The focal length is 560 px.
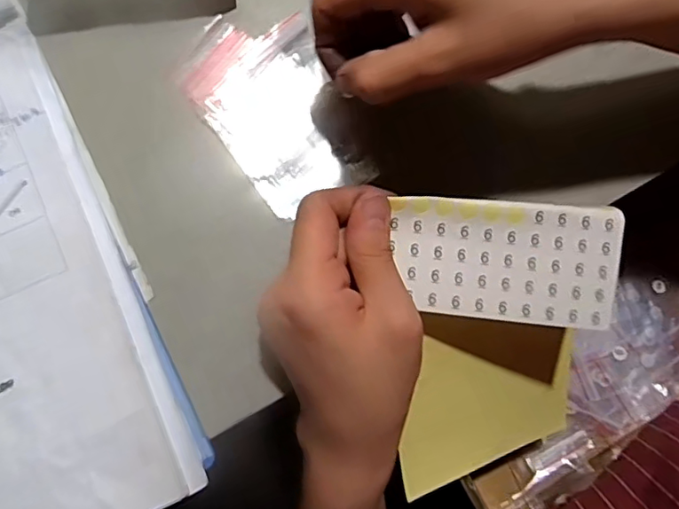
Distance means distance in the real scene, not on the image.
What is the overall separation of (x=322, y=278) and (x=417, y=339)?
51mm

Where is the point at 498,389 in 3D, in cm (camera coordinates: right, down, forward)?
(9.8, 8.3, 35.7)

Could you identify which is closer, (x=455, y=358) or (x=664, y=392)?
(x=455, y=358)

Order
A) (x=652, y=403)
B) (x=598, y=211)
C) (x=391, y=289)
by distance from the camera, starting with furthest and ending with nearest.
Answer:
(x=652, y=403) → (x=598, y=211) → (x=391, y=289)

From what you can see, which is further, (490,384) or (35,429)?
(490,384)

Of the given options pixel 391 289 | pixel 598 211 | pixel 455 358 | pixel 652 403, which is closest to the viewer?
pixel 391 289

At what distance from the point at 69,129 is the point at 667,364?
452mm

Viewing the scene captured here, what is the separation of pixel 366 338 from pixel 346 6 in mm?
148

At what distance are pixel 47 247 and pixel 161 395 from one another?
0.101 m

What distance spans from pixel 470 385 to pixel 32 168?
0.931 feet

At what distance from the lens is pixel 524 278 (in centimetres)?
29.0

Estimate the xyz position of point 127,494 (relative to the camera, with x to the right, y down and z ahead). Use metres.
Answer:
(-0.109, 0.122, 0.290)

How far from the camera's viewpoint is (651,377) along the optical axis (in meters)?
0.438

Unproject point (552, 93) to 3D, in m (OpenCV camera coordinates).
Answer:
(0.130, -0.099, 0.340)

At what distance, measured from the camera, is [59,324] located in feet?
0.977

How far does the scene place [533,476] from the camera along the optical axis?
1.387ft

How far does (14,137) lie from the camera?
0.992ft

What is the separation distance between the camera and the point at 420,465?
34.1 cm

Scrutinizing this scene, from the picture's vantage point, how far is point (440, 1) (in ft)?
0.724

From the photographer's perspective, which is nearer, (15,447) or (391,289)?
(391,289)

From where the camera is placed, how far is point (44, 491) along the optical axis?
0.289 m

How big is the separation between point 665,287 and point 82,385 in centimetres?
42.6

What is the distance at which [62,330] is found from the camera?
29.8 centimetres
